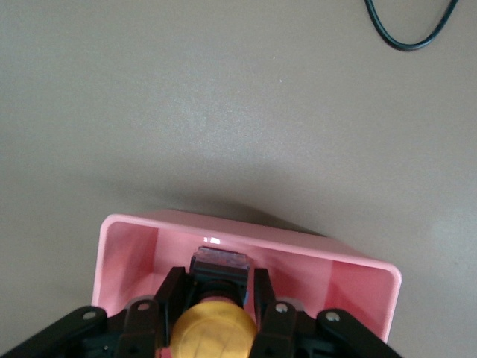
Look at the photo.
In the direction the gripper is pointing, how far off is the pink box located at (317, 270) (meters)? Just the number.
0.040
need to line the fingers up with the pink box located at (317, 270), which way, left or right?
right
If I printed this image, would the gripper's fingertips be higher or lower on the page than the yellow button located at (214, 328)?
higher
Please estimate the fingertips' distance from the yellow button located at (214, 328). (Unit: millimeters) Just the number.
50
